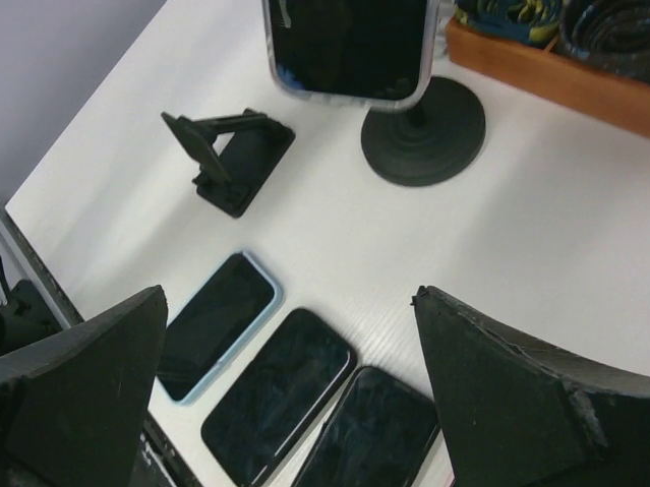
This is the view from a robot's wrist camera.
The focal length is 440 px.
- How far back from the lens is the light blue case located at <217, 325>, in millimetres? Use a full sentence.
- The light blue case located at <217, 325> is at a depth of 413 millimetres.
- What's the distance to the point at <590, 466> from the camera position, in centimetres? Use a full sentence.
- In this image, the depth of the point at <590, 466> is roughly 6.6 centimetres.
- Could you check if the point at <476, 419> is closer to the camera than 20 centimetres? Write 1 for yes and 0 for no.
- 1
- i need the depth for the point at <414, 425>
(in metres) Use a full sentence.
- The z-distance from the camera to the point at <414, 425> is 0.330 metres.
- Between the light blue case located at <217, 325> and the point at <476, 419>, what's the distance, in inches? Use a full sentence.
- The vector from the light blue case located at <217, 325> to the point at <476, 419> has a length of 13.5 inches.
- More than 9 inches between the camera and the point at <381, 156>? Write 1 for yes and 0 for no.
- 1
